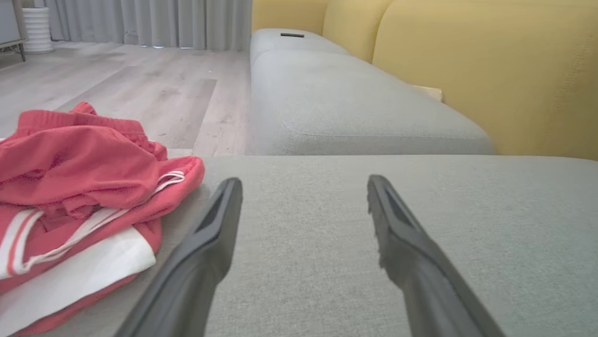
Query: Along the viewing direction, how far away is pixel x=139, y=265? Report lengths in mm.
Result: approx. 242 mm
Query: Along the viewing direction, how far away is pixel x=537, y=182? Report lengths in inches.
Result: approx. 18.0 in
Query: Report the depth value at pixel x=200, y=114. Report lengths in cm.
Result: approx. 169.8 cm
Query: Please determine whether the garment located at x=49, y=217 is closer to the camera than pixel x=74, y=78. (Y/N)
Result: Y
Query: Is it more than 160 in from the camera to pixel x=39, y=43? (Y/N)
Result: N
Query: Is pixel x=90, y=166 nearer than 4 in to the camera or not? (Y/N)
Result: N
